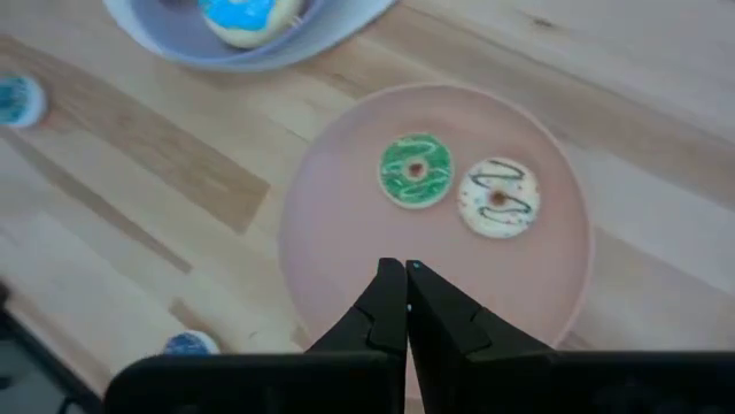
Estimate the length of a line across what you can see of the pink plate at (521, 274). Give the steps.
Actual span ≈ 18.8 cm
Opposite edges: (286, 208), (586, 217)
Apparent span = sqrt((586 - 286)^2 + (217 - 208)^2) = 300 px
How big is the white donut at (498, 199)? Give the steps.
Actual span ≈ 4.7 cm
Opposite edges: (458, 197), (539, 197)
Apparent span = 539 - 458 = 81 px
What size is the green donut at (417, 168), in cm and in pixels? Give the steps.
Actual span ≈ 4.8 cm
Opposite edges: (416, 133), (416, 208)
Apparent span = 208 - 133 = 75 px
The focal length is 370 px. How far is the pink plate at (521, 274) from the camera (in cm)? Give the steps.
Distance = focal length * actual span / apparent span = 370 * 18.8 / 300 = 23.2 cm
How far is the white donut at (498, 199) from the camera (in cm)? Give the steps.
Distance = focal length * actual span / apparent span = 370 * 4.7 / 81 = 21.5 cm
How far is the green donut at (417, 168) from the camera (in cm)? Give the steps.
Distance = focal length * actual span / apparent span = 370 * 4.8 / 75 = 23.7 cm
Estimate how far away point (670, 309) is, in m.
0.220
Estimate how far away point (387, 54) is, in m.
0.273
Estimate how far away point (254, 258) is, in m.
0.288
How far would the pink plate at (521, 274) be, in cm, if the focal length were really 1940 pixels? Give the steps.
Distance = focal length * actual span / apparent span = 1940 * 18.8 / 300 = 121.6 cm
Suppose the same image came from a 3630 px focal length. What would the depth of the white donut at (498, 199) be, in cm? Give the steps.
Distance = focal length * actual span / apparent span = 3630 * 4.7 / 81 = 210.6 cm
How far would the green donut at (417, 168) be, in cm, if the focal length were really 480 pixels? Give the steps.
Distance = focal length * actual span / apparent span = 480 * 4.8 / 75 = 30.7 cm
